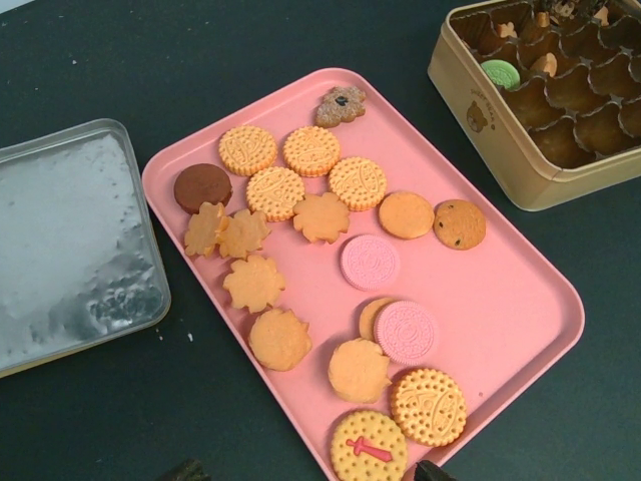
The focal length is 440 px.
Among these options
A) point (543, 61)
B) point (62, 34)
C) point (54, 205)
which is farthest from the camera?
point (62, 34)

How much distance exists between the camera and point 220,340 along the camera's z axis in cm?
30.3

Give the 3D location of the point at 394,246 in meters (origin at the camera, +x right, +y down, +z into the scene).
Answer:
(0.056, 0.004, 0.338)

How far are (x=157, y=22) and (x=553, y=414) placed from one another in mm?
489

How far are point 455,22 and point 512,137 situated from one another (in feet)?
0.392

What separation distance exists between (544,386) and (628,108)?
9.04 inches

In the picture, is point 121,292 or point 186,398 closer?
point 186,398

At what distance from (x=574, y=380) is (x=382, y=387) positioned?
0.453 feet

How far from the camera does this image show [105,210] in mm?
335

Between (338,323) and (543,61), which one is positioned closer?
(338,323)

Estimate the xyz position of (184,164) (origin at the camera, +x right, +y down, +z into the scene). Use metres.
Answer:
(-0.113, -0.063, 0.359)

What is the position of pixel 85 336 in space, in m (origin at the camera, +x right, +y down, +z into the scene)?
(-0.163, 0.066, 0.295)

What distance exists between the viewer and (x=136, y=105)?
1.276 feet

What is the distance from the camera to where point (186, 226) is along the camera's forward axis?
1.088 ft

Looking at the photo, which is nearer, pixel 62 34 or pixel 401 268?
pixel 401 268

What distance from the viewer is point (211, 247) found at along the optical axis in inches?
11.96

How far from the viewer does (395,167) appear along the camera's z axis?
0.369 metres

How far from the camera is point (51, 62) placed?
1.339ft

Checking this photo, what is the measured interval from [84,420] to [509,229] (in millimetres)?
330

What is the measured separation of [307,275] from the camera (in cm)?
32.3

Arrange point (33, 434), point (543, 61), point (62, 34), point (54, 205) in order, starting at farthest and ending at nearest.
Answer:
point (62, 34) > point (543, 61) > point (54, 205) > point (33, 434)

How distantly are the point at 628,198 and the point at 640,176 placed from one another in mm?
28

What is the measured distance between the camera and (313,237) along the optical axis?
0.324m
